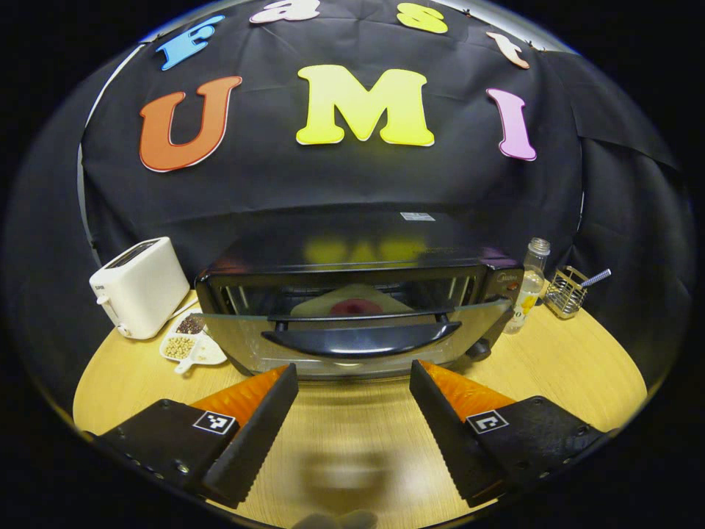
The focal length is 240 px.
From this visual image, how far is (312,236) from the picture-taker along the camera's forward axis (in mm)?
257

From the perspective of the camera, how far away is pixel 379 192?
50.0 cm

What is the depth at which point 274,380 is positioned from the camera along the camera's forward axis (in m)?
0.115

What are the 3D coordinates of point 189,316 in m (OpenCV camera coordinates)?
(-0.303, 0.106, 0.348)

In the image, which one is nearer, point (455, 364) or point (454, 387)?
point (454, 387)

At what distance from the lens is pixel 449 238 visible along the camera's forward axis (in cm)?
24.4

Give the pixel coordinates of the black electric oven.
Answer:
(359,294)

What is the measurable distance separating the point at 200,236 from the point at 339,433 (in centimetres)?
51.8

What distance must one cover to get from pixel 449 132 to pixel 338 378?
2.043 ft

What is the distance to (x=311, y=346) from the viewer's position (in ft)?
0.487

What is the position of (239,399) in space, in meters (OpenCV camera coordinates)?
(-0.057, 0.076, 0.089)

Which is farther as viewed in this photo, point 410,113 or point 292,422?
point 410,113

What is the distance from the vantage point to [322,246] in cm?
22.6

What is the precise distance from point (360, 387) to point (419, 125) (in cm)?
60.1

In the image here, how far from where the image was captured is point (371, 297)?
32.9 centimetres

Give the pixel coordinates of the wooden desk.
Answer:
(573,368)

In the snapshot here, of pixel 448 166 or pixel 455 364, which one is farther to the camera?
pixel 448 166

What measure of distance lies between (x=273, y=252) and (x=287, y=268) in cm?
4.6

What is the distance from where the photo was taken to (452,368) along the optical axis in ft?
0.896
